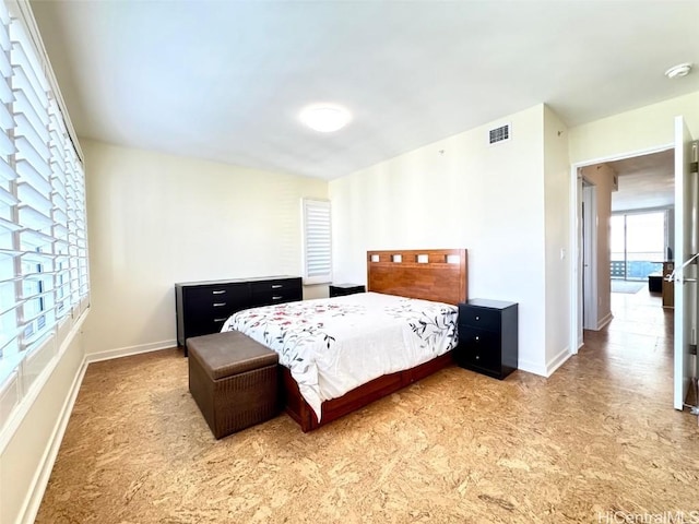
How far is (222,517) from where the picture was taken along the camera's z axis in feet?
4.75

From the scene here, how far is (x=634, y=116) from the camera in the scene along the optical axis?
123 inches

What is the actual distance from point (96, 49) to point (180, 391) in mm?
2791

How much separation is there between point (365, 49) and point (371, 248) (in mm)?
3194

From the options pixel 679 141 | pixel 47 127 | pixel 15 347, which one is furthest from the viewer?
pixel 679 141

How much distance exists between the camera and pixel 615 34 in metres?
2.02

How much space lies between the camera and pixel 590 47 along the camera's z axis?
214 centimetres

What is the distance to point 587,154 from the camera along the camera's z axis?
345 centimetres

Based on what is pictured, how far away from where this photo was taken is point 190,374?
2646mm

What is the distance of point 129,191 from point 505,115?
15.2 feet

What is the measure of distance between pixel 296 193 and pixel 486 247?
3403 mm

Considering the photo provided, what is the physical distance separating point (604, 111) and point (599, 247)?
250 cm

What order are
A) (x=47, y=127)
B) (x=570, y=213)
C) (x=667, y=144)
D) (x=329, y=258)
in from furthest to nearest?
1. (x=329, y=258)
2. (x=570, y=213)
3. (x=667, y=144)
4. (x=47, y=127)

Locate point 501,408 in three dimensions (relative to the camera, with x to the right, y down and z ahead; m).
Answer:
(1.22, 1.17, 2.40)

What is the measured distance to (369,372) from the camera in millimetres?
2404

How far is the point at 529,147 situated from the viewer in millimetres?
3068

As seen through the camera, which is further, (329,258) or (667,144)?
(329,258)

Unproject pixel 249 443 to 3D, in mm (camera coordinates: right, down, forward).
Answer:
(-673, 1225, 2021)

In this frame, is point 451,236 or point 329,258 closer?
point 451,236

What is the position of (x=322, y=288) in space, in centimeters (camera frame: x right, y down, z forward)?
(-52, 52, 582)

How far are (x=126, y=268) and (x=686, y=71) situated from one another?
238 inches

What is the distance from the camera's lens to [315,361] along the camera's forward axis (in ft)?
6.96

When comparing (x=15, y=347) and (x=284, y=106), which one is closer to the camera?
(x=15, y=347)
